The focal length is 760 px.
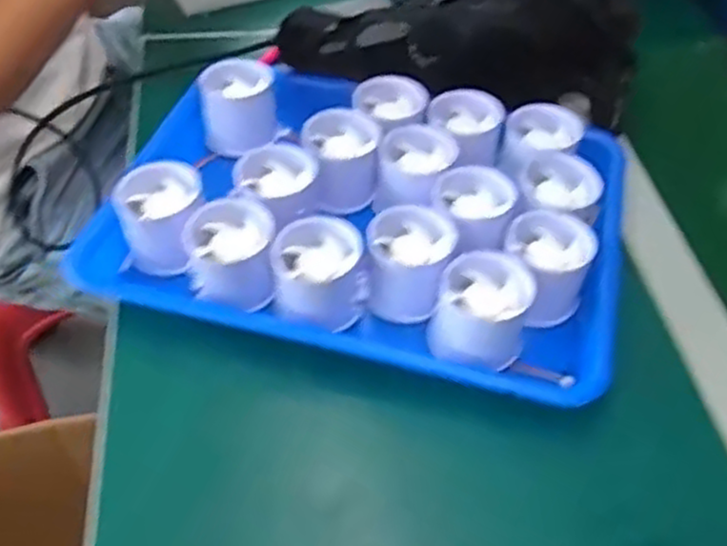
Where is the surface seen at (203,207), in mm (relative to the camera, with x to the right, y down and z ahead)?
(-98, -40, 469)

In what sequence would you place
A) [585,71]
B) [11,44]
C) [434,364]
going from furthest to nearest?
[585,71] → [11,44] → [434,364]

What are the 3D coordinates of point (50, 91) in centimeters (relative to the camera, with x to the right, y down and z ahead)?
(-30.2, -17.5, 73.6)

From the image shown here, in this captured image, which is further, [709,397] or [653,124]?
[653,124]

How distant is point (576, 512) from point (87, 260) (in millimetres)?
329

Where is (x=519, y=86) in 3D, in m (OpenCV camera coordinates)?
(0.130, -0.155, 0.628)

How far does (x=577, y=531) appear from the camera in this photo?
40.3 centimetres

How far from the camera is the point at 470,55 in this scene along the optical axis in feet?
2.00

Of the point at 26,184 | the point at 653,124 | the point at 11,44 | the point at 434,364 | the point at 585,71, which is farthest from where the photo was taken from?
the point at 653,124

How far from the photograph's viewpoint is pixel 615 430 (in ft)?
1.38

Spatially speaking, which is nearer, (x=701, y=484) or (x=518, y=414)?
(x=701, y=484)

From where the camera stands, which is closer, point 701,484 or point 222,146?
point 701,484

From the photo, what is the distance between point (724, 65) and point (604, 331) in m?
1.04

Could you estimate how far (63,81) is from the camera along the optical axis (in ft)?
2.45

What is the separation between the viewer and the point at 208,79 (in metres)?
0.56

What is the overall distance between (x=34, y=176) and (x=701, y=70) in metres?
1.11

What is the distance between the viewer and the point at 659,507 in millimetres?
389

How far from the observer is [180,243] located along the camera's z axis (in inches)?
18.21

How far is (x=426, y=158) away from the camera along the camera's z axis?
0.53 m

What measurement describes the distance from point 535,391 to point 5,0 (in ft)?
1.47

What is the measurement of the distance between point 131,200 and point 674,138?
1.15m

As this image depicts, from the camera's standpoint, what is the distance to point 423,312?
46.5 cm
